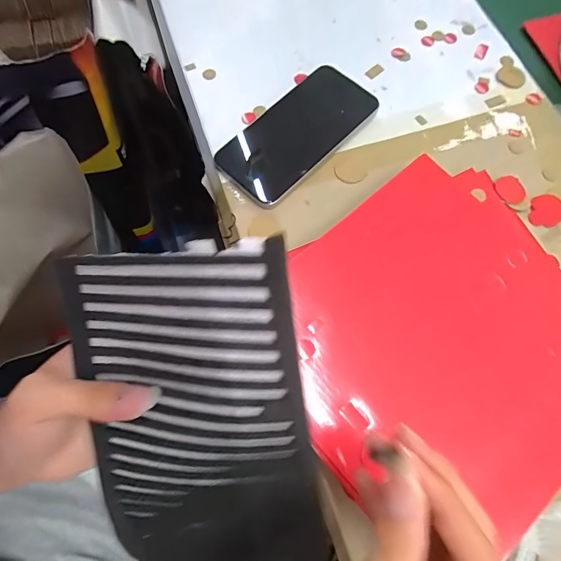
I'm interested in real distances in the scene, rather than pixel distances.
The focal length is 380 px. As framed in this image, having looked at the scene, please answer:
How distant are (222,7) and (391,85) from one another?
0.724ft

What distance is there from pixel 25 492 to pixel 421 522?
0.402 meters

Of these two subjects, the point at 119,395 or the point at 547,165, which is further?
the point at 547,165

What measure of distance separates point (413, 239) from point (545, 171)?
17.0 centimetres

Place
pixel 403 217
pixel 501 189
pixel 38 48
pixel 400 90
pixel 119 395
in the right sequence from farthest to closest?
pixel 38 48
pixel 400 90
pixel 501 189
pixel 403 217
pixel 119 395

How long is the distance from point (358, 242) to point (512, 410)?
0.516 ft

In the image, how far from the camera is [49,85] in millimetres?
402

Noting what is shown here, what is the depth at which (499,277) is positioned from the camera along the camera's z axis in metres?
0.287

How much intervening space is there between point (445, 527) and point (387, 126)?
0.334 m

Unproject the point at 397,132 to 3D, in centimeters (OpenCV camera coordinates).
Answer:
(11.3, -14.3, 36.8)

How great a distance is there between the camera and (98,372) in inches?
7.87

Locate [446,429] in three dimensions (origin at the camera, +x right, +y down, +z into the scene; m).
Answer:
(0.114, 0.103, 0.262)

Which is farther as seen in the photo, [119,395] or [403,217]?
[403,217]

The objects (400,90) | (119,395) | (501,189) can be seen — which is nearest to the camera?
(119,395)

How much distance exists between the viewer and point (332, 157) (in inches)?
13.99

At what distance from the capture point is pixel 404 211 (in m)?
0.303

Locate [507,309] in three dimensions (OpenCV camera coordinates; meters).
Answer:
(0.166, 0.021, 0.280)

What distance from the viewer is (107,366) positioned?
200 millimetres

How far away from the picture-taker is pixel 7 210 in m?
0.520

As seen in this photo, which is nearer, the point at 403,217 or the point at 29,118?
the point at 403,217

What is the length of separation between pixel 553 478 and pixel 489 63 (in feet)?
1.280

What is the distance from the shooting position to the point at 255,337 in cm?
16.1

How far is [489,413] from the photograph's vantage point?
0.858ft
